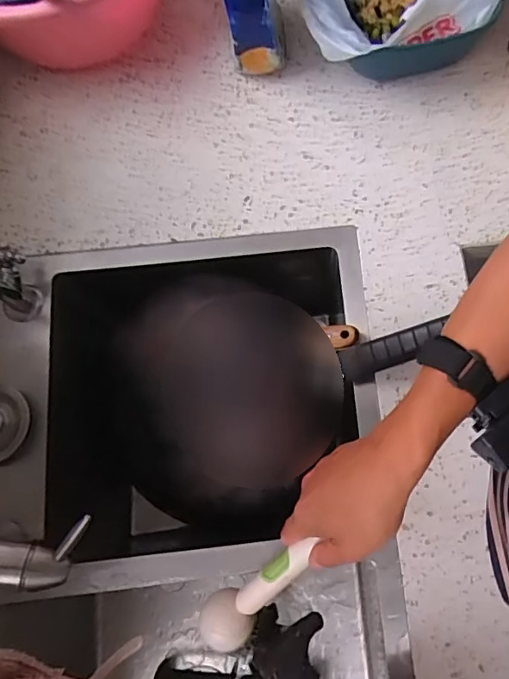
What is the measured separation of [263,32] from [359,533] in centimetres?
54.0

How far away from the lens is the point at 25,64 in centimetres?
70.4

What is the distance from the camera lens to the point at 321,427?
0.544m

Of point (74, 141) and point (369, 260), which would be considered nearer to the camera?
point (369, 260)

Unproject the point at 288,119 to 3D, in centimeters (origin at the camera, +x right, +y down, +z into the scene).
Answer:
(5.1, -27.3, 64.7)

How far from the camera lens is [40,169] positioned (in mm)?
673

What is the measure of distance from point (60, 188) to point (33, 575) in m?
0.428

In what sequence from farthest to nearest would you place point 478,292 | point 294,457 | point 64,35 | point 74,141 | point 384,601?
point 74,141, point 64,35, point 294,457, point 384,601, point 478,292

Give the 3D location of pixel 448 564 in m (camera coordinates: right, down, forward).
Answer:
(0.197, 0.227, 0.473)

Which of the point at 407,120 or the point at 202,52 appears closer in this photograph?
the point at 407,120

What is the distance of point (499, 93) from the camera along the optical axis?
0.618 meters

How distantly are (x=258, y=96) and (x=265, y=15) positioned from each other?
100mm

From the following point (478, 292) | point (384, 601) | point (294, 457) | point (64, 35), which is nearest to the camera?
point (478, 292)

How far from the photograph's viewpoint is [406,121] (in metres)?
0.626

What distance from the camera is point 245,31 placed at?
23.22 inches

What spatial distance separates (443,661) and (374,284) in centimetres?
39.5

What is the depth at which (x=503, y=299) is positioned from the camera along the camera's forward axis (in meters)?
0.341

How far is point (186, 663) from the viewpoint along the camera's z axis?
0.687m

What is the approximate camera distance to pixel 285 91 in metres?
0.657

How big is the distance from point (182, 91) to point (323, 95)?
177mm

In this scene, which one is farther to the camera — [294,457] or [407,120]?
[407,120]

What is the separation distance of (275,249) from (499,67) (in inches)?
15.20

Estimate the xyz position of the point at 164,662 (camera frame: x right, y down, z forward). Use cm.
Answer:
(-11.0, 43.1, 68.8)
